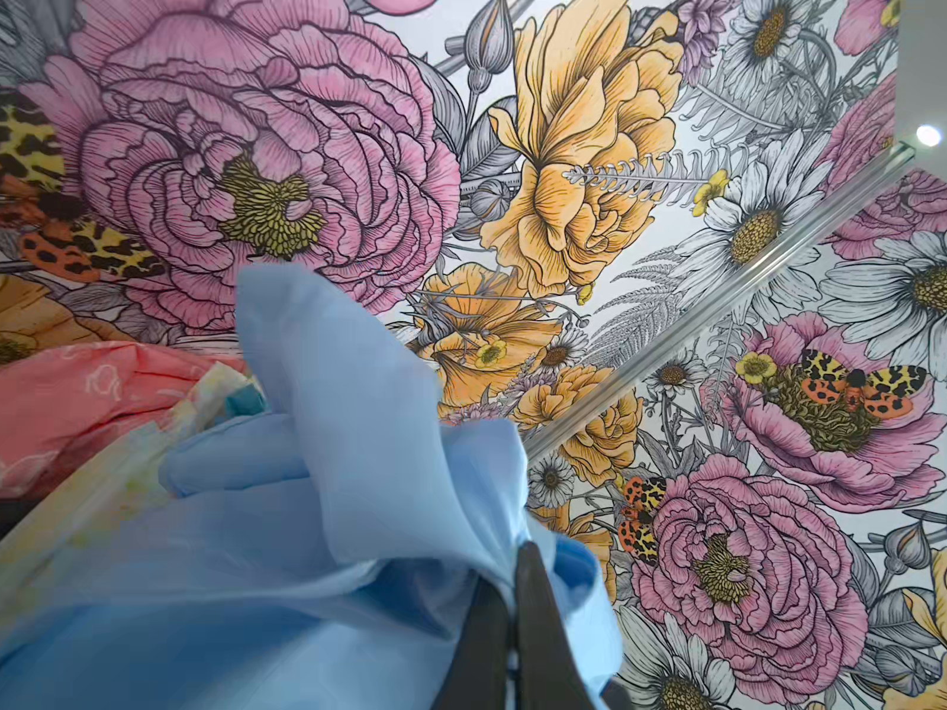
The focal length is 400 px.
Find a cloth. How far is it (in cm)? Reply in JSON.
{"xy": [44, 410], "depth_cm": 30.1}
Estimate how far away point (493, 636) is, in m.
0.066
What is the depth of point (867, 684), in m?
0.558
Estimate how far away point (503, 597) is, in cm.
7.6
